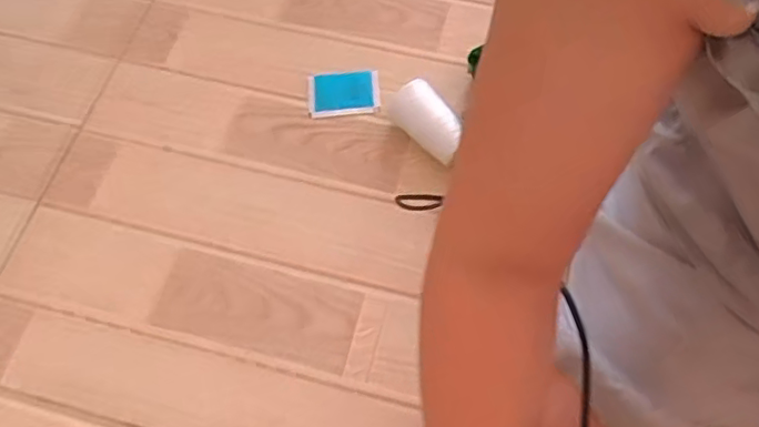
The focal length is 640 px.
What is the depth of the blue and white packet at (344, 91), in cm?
78.6
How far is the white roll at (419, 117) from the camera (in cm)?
74.0
